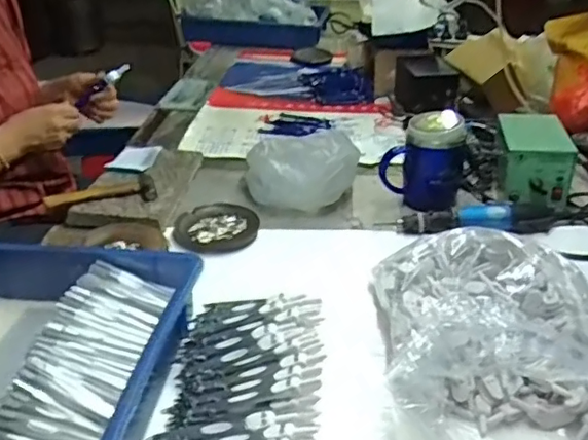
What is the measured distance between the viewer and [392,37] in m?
1.73

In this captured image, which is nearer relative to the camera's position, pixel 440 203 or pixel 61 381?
pixel 61 381

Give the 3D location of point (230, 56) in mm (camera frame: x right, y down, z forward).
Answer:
(-207, -536, 2019)

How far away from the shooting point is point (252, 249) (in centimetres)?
103.0

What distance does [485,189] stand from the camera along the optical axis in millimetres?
1085

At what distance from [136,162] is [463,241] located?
24.76 inches

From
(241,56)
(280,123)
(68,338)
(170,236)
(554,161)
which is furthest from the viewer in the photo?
(241,56)

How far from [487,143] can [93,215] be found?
736mm

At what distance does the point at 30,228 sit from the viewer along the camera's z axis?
1.10 metres

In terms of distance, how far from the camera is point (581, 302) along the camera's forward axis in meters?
0.61

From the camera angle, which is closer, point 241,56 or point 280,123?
point 280,123

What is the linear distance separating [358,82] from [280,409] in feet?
4.13

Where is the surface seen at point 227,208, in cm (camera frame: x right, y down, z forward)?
(-10.1, -1.8, 94.1)

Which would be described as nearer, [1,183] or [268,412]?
[268,412]

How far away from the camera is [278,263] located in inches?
40.13

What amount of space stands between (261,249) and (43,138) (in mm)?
433

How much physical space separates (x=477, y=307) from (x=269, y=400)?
20.0 centimetres

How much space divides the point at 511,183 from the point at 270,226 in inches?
16.29

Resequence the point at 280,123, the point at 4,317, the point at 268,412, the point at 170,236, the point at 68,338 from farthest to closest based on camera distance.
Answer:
the point at 280,123 > the point at 170,236 > the point at 4,317 > the point at 68,338 > the point at 268,412

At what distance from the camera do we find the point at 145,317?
2.136 ft

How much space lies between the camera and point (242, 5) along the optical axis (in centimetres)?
232.4

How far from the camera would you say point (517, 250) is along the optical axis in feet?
2.09

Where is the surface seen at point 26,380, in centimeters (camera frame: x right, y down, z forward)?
(-23.3, 14.0, 53.6)
